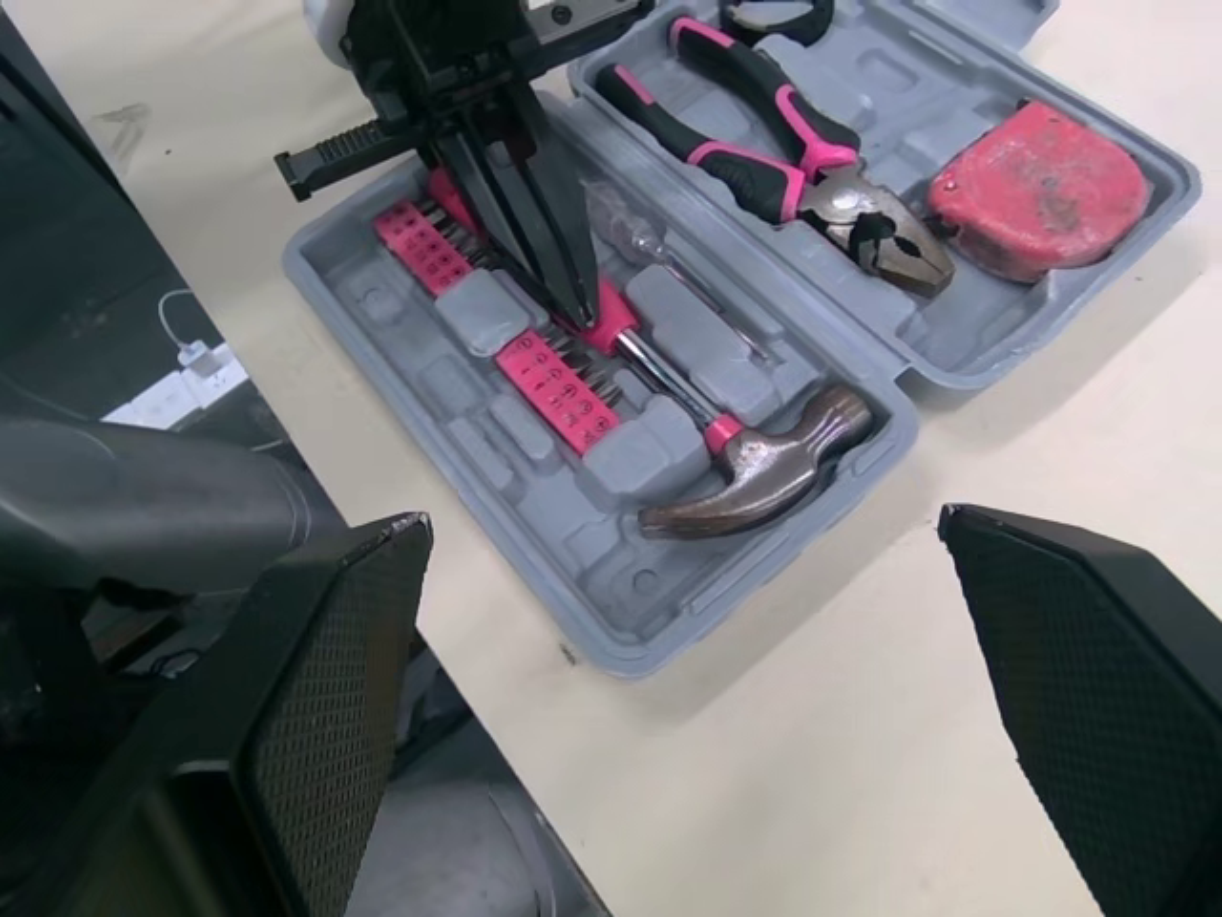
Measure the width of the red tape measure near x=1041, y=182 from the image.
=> Looks like 5.9 cm.
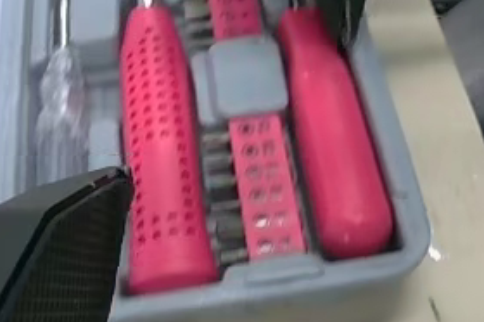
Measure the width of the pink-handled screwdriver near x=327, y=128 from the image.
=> Looks like 2.2 cm.
